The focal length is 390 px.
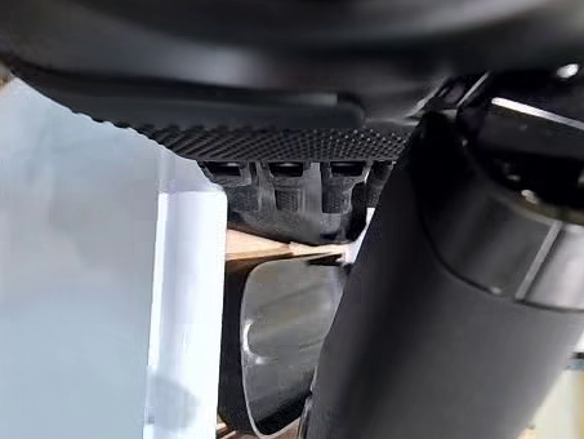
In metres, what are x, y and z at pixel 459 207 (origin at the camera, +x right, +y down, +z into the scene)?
(0.024, -0.002, 0.055)

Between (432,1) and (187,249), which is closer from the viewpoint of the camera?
(432,1)

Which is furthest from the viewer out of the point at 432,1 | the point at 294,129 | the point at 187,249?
the point at 187,249

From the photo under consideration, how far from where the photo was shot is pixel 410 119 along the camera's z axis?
6.3 centimetres

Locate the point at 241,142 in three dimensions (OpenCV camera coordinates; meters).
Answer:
(-0.010, -0.016, 0.083)

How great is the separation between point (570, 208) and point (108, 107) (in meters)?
0.071

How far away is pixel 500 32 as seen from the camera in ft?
0.152

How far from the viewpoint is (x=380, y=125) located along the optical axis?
2.62 inches

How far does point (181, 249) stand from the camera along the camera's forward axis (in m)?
0.226

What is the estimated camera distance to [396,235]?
6.4cm

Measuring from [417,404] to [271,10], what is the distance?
0.219ft

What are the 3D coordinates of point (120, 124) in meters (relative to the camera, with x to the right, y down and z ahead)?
(-0.030, -0.017, 0.073)

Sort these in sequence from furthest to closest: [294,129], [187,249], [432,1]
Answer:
[187,249] → [294,129] → [432,1]

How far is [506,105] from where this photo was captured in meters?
0.053

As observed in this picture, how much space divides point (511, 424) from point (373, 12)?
2.85 inches

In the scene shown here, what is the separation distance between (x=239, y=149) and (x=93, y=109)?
3.0cm

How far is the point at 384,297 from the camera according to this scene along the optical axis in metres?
0.067

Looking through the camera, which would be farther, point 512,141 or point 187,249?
point 187,249

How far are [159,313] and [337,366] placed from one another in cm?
17.5

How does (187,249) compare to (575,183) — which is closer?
(575,183)

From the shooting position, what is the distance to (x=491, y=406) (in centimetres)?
6.5

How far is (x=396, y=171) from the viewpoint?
0.067 meters

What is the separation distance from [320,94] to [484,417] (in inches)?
2.46
